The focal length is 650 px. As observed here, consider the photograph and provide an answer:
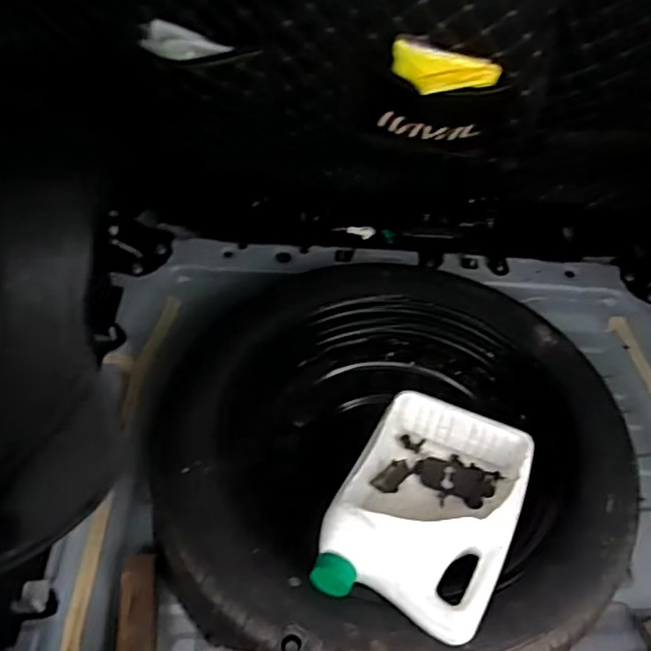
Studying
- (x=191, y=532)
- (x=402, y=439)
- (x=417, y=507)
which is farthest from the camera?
(x=402, y=439)

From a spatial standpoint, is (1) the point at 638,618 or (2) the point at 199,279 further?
(2) the point at 199,279

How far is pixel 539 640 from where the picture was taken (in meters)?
0.696

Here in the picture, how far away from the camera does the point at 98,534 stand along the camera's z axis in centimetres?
88.6

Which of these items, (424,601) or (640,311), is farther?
(640,311)

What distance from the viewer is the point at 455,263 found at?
123.1 cm

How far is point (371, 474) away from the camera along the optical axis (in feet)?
2.890

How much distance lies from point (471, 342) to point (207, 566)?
52.4 centimetres

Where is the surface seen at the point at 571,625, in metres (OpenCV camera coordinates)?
(0.284, 0.347, 0.712)

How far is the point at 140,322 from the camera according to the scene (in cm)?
111.8

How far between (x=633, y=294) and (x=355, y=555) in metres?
0.816

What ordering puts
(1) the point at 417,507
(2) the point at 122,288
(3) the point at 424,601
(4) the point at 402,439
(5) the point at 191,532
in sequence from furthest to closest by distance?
(2) the point at 122,288
(4) the point at 402,439
(1) the point at 417,507
(5) the point at 191,532
(3) the point at 424,601

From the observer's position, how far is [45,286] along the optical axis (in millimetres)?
471

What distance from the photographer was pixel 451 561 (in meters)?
0.733

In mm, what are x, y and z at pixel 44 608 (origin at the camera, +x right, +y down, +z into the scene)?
(-332, 336, 781)

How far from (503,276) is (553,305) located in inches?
4.32

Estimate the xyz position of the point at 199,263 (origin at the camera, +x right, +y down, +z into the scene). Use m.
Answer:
(-0.227, -0.110, 1.230)

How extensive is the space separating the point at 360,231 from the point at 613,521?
0.646 m

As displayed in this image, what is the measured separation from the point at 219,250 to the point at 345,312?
32.5 cm

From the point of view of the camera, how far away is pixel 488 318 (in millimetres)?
1030

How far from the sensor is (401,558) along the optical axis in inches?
28.08

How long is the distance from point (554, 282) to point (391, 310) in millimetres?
385

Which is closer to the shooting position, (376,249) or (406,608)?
(406,608)
